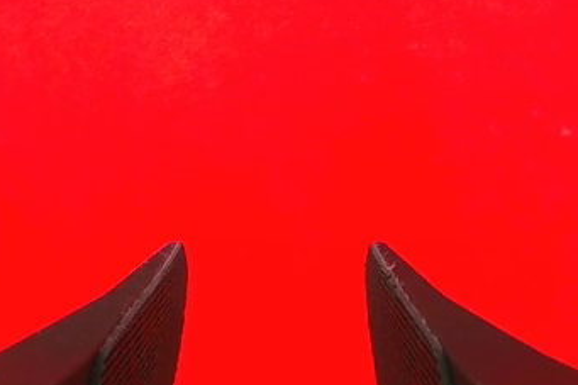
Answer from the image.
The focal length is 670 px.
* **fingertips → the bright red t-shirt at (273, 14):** 121 mm
